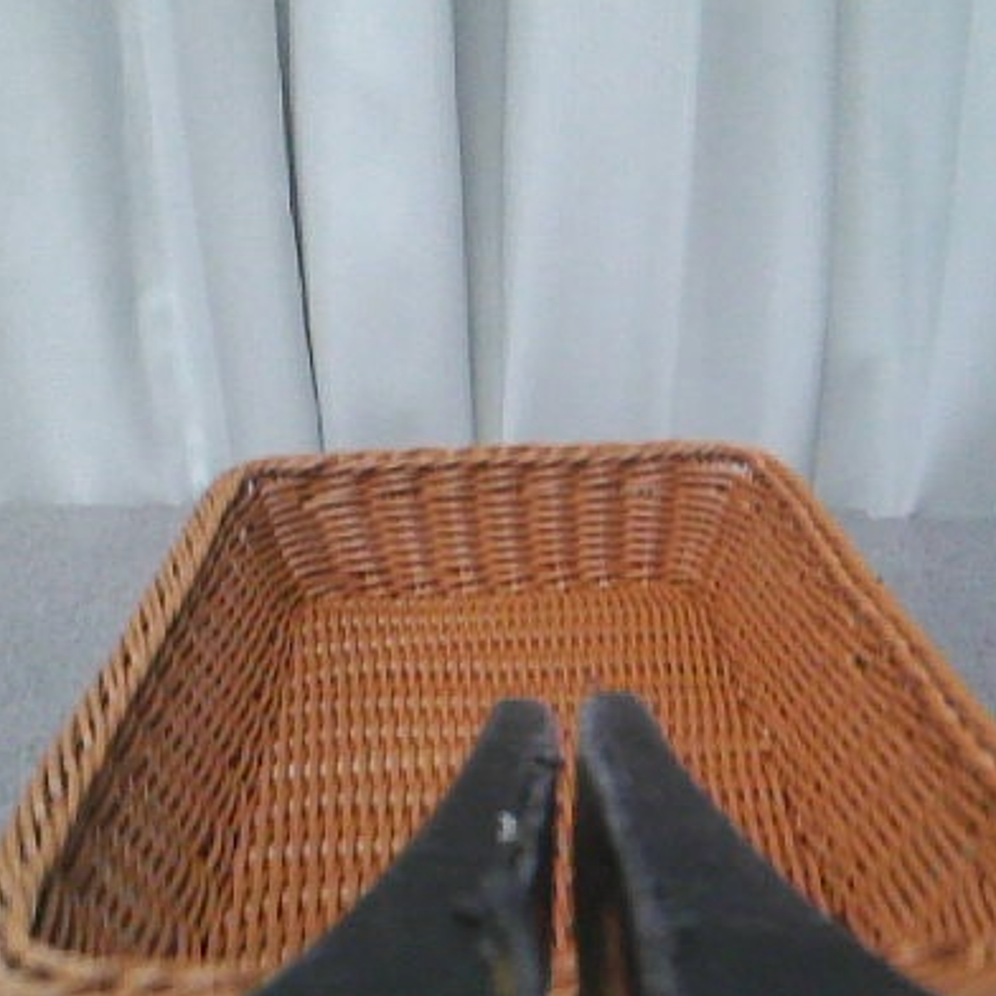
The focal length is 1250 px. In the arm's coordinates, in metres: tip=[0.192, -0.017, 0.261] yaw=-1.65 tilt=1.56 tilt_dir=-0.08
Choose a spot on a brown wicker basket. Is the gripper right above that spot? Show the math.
Brown wicker basket: pixel (331, 631)
Spot straight below the gripper: below the picture
Offset right in the picture ≈ -0.078 m
Offset up in the picture ≈ 0.350 m
Picture right, in the arm's axes = (cos(yaw), sin(yaw)) = (cos(-1.65), sin(-1.65)) = (-0.079, -0.997)
Picture up, in the arm's axes = (-sin(yaw), cos(yaw)) = (0.997, -0.079)
Move = offset right × picture right + offset up × picture up = -0.078 × (-0.079, -0.997) + 0.350 × (0.997, -0.079) = (0.355, 0.050) m
Target = tip + move = (0.192, -0.017) + (0.355, 0.050) = (0.547, 0.033) m
Length of the move = √(0.355² + 0.050²) = 0.359 m
Lined up (within 0.02 m)? 0.359 ≥ 0.02, so no
